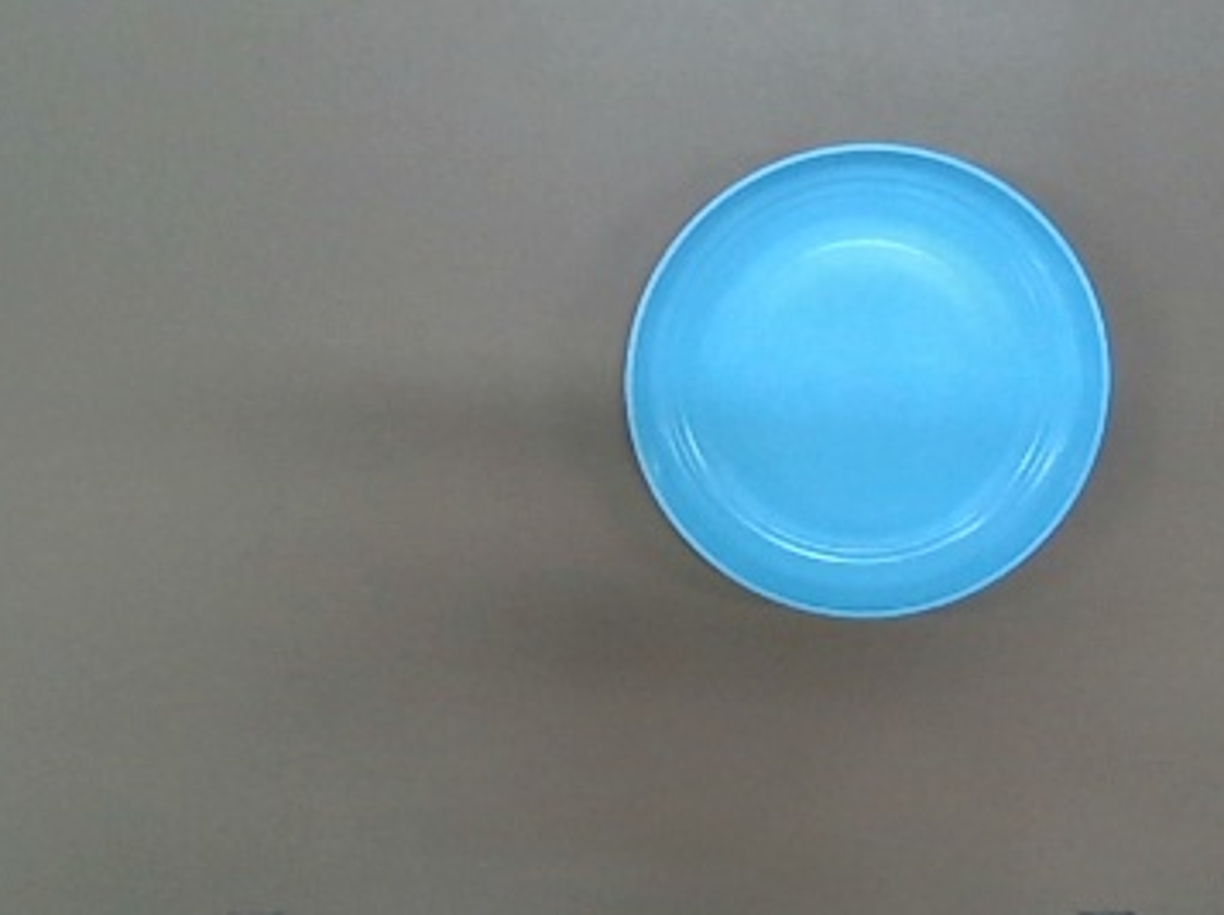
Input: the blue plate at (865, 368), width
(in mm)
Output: 197mm
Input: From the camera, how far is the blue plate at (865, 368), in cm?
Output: 56.0cm
